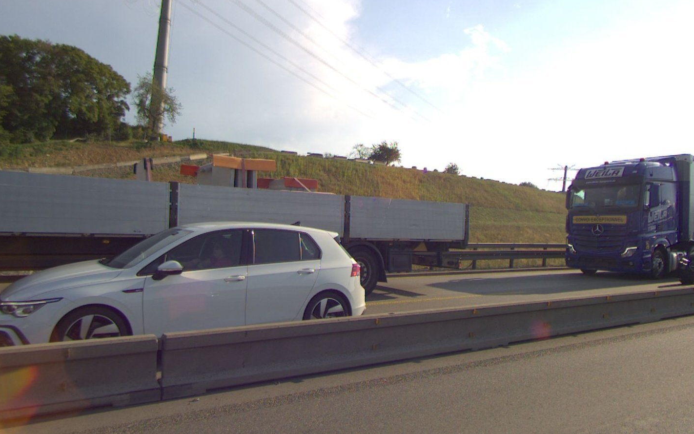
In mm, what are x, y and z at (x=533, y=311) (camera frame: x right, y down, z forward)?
(2552, 1248, 6784)

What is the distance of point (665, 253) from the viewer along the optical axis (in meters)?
16.6

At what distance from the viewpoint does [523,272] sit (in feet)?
51.4

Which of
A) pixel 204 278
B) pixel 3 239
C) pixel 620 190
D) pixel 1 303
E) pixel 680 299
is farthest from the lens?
pixel 620 190

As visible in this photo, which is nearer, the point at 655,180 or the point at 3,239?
the point at 3,239

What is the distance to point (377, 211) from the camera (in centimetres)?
989

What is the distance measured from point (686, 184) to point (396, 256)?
13.0m

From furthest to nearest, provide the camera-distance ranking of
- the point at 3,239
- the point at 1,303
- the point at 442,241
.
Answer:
the point at 442,241
the point at 1,303
the point at 3,239

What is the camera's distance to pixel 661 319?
820 centimetres

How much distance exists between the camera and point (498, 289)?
11252 mm

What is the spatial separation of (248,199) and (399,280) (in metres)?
5.50

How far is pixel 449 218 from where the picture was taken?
11.1 m

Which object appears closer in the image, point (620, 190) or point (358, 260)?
point (358, 260)

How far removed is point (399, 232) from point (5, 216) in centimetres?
699

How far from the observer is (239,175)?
8.45 m

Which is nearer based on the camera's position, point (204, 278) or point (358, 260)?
point (204, 278)

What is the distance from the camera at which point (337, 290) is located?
5.92 metres

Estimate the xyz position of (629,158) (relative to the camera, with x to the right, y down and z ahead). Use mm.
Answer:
(9367, -1857, 16650)

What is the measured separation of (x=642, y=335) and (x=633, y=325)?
64 cm

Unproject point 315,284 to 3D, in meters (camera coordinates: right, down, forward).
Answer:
(-0.39, 0.78, 5.72)

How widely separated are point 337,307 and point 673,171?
638 inches

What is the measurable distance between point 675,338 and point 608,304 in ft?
3.75

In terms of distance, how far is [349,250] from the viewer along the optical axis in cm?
624
